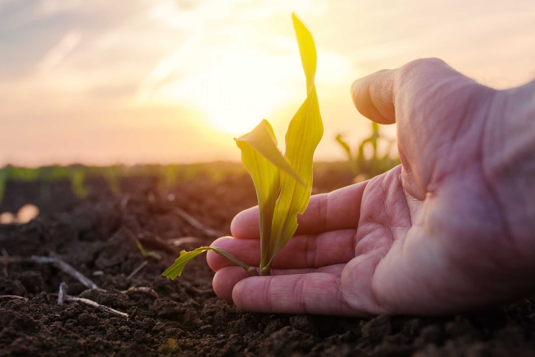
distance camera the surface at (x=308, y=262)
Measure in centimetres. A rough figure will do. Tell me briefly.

31 centimetres.

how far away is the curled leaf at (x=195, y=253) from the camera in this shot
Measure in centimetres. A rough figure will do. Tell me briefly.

Roughly 28 centimetres from the viewpoint.

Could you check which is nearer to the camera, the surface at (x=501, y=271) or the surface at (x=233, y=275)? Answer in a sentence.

It's the surface at (x=501, y=271).

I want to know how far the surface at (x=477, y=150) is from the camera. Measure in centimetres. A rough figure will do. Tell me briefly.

22 centimetres.

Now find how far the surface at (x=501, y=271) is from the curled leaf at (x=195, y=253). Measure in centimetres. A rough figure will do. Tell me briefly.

About 16 centimetres, straight-line.

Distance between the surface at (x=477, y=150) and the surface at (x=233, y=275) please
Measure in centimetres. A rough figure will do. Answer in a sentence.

The distance is about 16 centimetres.

